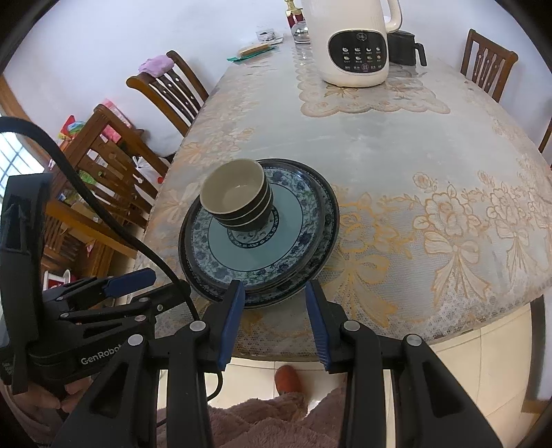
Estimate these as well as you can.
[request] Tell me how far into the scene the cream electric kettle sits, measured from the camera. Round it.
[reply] 28 centimeters
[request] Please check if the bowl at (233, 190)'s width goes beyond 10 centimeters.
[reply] No
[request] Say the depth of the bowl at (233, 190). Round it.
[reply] 19 centimeters
